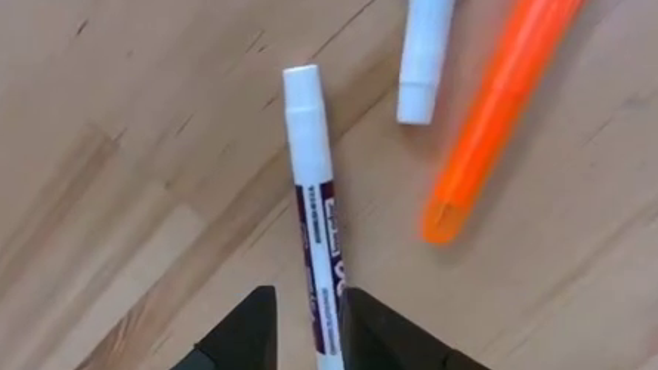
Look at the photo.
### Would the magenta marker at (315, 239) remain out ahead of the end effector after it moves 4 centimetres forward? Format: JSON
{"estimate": false}

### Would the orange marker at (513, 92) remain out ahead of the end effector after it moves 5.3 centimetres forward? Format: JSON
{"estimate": false}

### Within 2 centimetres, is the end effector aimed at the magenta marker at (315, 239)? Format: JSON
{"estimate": true}

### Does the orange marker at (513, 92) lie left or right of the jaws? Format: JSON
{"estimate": "right"}

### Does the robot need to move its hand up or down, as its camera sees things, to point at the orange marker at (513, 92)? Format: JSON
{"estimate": "up"}

